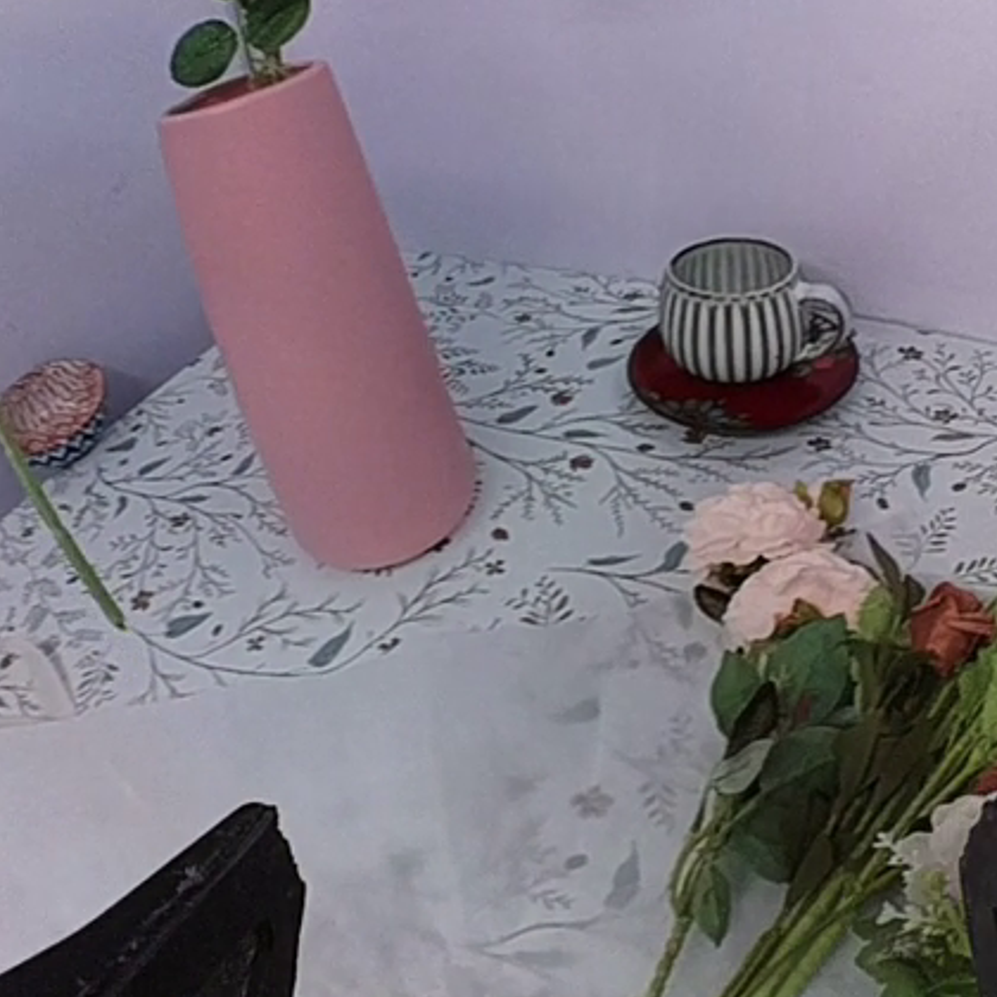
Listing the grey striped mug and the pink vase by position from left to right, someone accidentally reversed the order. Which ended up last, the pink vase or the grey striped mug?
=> the pink vase
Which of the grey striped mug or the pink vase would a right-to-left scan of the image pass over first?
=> the grey striped mug
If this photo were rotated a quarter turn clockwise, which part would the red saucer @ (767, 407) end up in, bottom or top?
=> bottom
